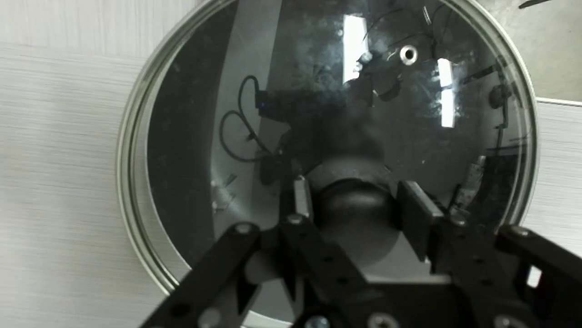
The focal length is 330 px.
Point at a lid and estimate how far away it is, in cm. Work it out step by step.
Position in the image: (330, 90)
Endpoints: (118, 159), (530, 84)
Size in the image = sqrt((530 - 118)**2 + (159 - 84)**2) = 419 px
Actual size ~ 25.1 cm
Depth = focal length * actual size / size in the image = 330 * 25.1 / 419 = 19.8 cm
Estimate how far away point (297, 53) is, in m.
0.191
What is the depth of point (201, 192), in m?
0.208
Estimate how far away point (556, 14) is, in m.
1.121
